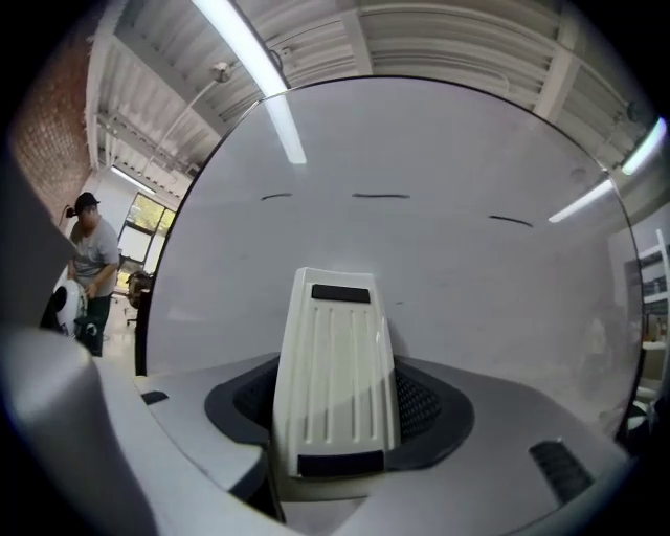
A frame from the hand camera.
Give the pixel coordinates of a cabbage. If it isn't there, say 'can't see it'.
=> can't see it
Tell me how far into the scene the dashes located at (x=375, y=196) sits, measured from the camera. (Unit: mm) Leave out the unit. If it isn't there, say 'can't see it'.
=> 130
